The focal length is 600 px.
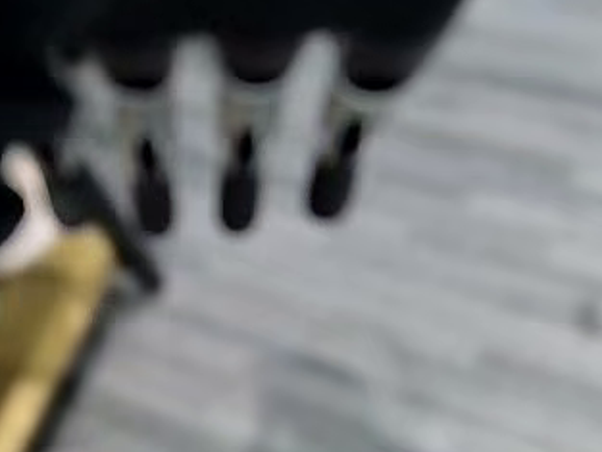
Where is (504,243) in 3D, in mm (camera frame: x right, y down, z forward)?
(222, 23, 719)

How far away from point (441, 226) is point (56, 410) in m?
0.497

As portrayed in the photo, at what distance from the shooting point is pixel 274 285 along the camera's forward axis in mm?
721

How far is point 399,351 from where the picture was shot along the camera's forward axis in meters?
0.667

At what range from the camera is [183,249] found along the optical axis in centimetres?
75.9

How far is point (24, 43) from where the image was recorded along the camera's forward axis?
0.239 ft

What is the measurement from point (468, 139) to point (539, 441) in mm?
363

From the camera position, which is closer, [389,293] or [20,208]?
[20,208]

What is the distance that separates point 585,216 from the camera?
2.382 ft

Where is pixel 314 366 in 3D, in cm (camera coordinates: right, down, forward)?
(1.6, 15.5, 66.5)

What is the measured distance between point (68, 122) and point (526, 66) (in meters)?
0.796

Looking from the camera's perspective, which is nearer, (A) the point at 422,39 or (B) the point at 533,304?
(A) the point at 422,39

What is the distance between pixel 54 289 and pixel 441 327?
42.0cm

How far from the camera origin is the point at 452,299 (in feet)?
2.269

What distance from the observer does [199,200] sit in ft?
2.606

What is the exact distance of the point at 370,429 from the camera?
625 mm

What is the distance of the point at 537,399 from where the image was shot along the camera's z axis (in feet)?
2.059

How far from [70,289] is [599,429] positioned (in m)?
0.545

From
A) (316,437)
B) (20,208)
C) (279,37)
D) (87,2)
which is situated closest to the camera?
(87,2)

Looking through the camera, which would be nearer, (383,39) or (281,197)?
(383,39)

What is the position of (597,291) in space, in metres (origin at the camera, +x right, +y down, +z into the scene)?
(0.302, 0.072, 0.681)

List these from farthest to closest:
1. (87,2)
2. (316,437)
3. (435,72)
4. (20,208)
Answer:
1. (435,72)
2. (316,437)
3. (20,208)
4. (87,2)

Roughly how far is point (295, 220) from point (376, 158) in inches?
4.96
